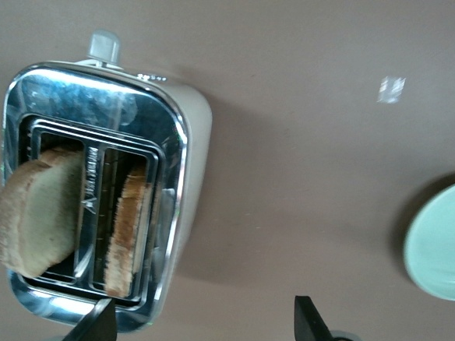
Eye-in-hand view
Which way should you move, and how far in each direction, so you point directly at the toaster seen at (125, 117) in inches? 2.5 to the left, 4.4 up
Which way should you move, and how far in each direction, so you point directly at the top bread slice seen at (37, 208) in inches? 5.3 to the left, 1.7 up
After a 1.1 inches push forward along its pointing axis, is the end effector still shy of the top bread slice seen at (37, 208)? Yes
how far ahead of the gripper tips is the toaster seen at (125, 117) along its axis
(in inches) 2.8
